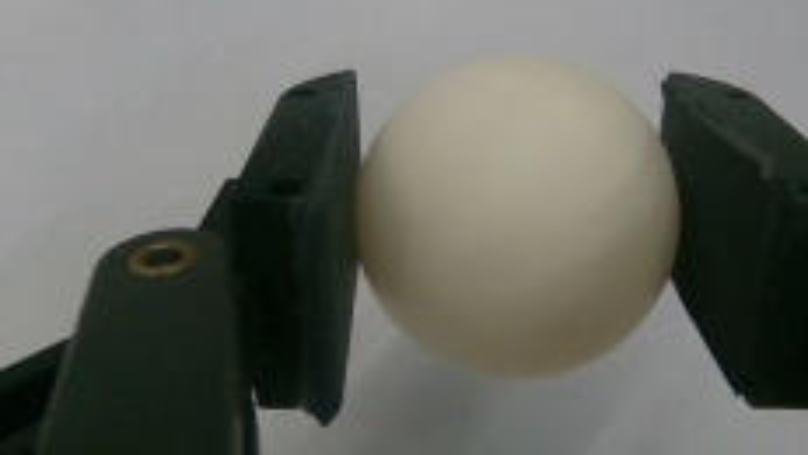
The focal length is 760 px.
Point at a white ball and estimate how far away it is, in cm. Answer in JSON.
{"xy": [515, 176], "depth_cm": 9.7}
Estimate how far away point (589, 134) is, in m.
0.103
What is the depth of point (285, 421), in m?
0.134
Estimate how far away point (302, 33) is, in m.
0.170
